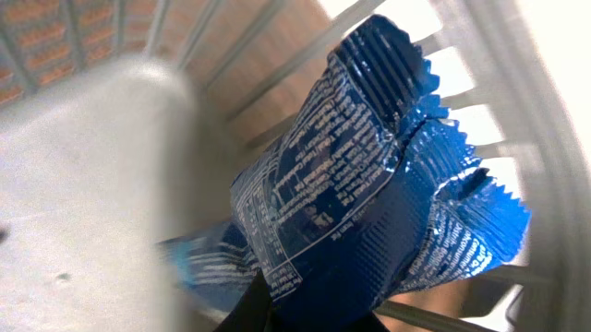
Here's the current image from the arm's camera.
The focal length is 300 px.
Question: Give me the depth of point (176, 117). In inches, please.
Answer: It's roughly 11.4 in from the lens.

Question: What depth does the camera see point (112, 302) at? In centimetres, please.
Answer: Somewhere near 23.4 cm.

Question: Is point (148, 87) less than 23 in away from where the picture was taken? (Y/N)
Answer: Y

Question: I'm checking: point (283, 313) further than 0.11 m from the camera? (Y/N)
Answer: N

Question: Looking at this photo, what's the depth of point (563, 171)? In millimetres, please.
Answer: Somewhere near 153 mm.

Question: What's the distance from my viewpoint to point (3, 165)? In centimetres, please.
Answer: Depth: 21.2 cm.

